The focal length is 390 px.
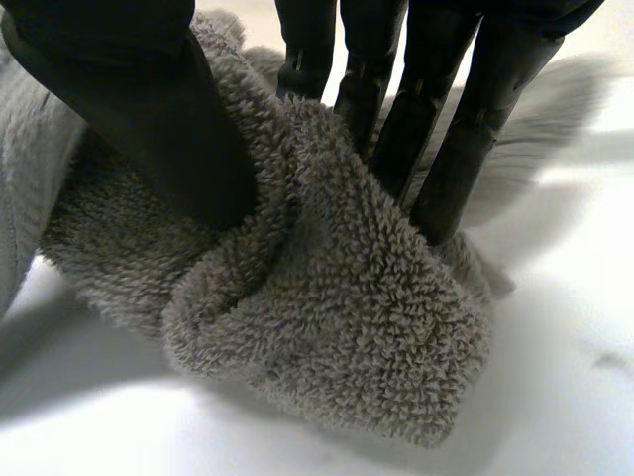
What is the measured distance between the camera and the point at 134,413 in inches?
6.94

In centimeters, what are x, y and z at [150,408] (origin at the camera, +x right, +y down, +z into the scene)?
(-7.5, 7.9, 17.7)

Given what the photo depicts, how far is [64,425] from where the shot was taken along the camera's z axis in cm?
17.7

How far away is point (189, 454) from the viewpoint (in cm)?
16.3

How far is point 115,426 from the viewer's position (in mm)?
174

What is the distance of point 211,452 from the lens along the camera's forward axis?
16.2 cm

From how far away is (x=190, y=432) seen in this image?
0.553 feet

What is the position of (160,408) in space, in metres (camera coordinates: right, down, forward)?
(-0.069, 0.079, 0.176)

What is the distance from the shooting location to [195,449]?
16.4 centimetres

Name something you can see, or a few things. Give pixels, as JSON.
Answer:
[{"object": "towel", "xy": [326, 326]}]

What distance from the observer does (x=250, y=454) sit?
160 millimetres
